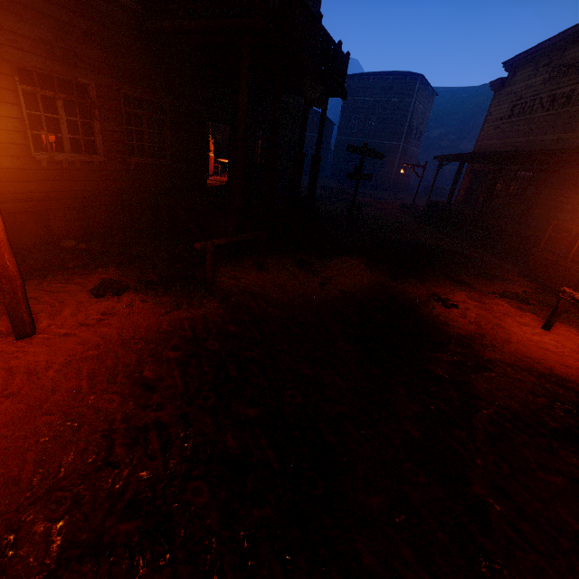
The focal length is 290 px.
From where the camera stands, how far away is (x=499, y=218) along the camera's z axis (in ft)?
49.3

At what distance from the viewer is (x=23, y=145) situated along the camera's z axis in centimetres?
540

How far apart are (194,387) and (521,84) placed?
21.6 metres

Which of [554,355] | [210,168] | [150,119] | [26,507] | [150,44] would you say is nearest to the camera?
[26,507]

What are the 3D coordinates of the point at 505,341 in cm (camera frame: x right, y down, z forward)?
(401, 97, 538)

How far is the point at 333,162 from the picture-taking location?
36.0m

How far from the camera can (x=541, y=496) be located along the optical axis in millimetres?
2736

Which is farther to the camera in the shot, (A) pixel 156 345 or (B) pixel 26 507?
(A) pixel 156 345

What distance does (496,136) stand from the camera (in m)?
16.8

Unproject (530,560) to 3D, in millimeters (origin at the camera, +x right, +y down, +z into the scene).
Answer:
(1871, 2102, 2246)

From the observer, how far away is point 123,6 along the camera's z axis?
20.3ft

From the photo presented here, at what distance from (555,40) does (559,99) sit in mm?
2923

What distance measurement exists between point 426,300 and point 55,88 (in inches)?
346

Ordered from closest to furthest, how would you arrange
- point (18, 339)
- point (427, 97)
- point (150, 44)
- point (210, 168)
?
point (18, 339) < point (150, 44) < point (210, 168) < point (427, 97)

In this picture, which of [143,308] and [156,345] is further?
[143,308]

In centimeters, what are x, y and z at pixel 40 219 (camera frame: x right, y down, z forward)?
(-523, -147, 607)

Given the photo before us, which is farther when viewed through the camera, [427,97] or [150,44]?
[427,97]

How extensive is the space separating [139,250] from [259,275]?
2816 mm

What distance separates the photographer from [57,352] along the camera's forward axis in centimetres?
359

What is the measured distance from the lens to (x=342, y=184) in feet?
108

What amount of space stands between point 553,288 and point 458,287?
3.29 metres

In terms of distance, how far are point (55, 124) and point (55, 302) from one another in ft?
45.1

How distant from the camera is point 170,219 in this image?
27.9 feet
